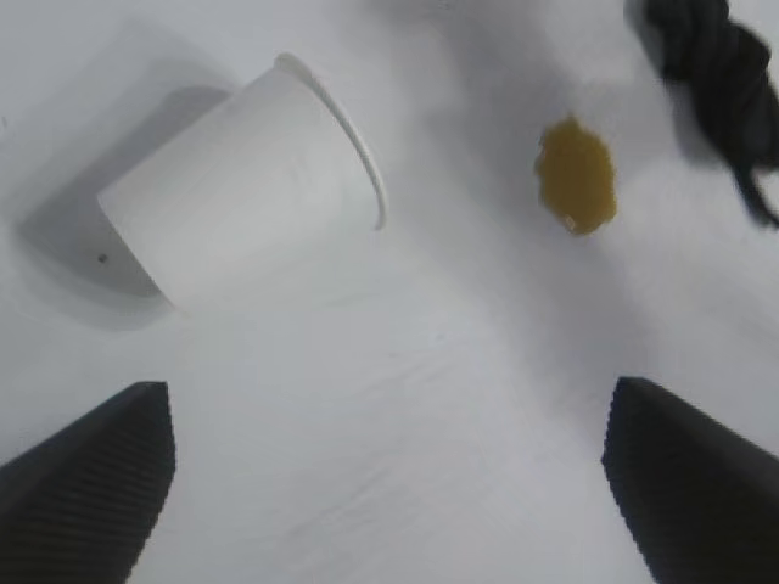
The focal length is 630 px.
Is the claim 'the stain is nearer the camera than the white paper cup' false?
yes
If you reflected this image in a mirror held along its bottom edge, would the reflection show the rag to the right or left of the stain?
right
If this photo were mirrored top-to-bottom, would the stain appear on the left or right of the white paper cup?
right
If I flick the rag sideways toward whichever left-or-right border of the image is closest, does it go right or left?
right
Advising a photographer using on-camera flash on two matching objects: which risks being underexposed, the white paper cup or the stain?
the stain
